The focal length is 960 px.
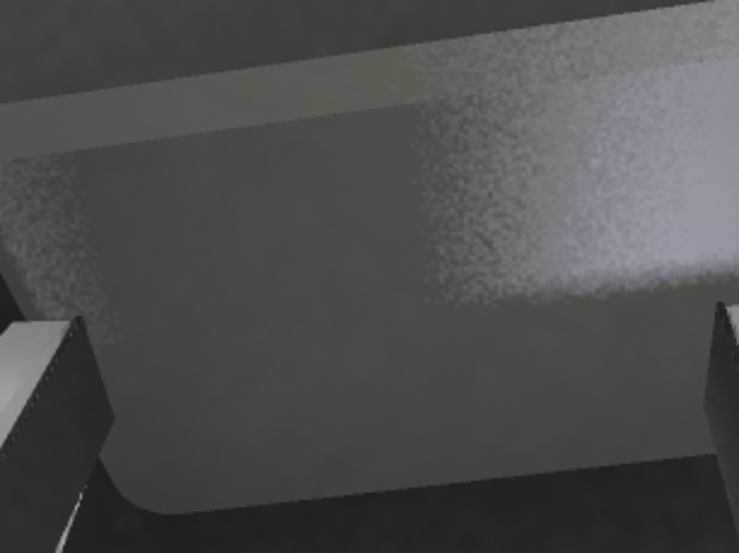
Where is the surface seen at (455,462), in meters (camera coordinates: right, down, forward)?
(0.019, 0.040, 0.208)

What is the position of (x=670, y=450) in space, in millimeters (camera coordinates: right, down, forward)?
(64, 37, 200)

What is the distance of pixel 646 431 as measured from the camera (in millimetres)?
198

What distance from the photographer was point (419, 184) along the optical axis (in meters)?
0.168

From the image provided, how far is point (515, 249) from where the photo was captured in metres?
0.174

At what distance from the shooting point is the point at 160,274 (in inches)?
7.31

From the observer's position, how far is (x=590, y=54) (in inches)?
3.54

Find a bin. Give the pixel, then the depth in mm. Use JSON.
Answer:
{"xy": [542, 271], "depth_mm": 177}

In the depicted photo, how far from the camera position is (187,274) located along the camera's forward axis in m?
0.185

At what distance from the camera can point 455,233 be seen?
0.569 feet

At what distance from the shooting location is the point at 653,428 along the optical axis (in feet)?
0.647
